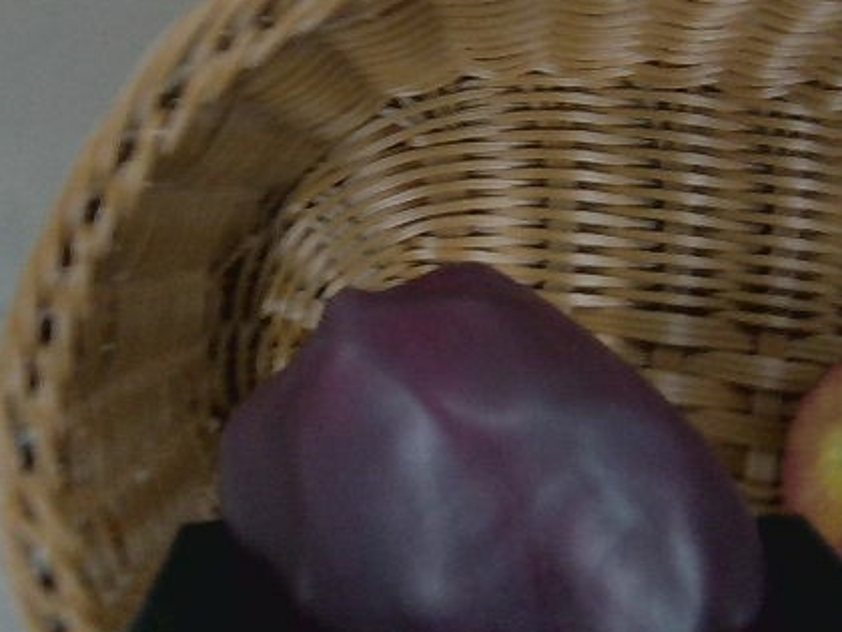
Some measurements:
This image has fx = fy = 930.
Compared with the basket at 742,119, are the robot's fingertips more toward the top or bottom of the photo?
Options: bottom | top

bottom

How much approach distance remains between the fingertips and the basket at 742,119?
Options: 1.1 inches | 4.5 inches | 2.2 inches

4.5 inches

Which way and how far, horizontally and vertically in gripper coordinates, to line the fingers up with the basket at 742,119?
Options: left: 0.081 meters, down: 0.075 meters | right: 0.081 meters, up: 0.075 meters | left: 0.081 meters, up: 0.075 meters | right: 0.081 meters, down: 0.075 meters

right: 0.081 meters, up: 0.075 meters

